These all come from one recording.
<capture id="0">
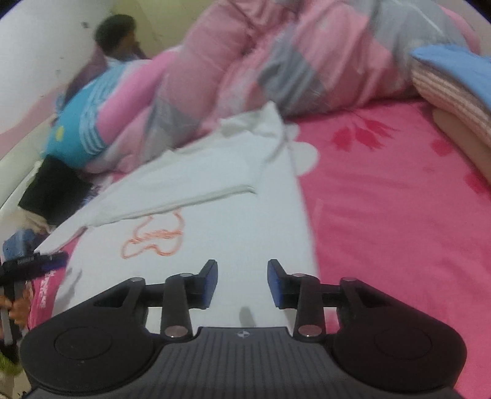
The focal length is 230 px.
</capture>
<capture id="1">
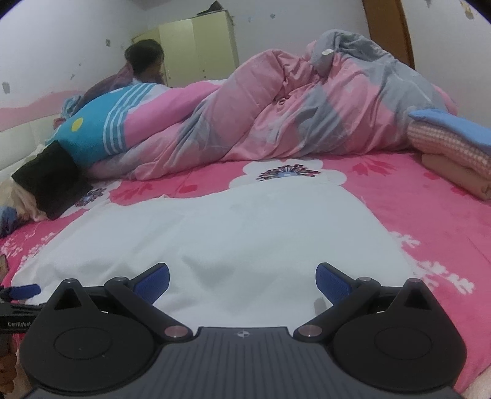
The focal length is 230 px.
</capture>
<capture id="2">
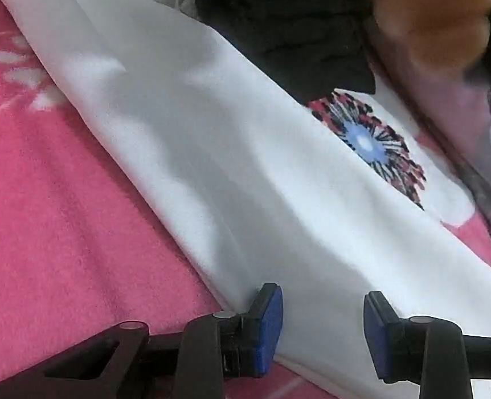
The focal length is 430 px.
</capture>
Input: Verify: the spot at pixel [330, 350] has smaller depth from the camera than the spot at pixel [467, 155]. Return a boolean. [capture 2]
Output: true
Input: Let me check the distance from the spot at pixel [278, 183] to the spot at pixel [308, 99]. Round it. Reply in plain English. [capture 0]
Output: A straight line from the spot at pixel [278, 183] to the spot at pixel [308, 99] would be 22 centimeters long.
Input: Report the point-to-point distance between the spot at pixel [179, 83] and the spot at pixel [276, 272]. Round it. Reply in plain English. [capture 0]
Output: The distance separating the spot at pixel [179, 83] and the spot at pixel [276, 272] is roughly 52 centimeters.
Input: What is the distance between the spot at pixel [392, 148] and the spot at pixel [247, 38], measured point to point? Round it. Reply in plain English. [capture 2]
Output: Taking depth into account, the spot at pixel [392, 148] and the spot at pixel [247, 38] are 16 centimeters apart.
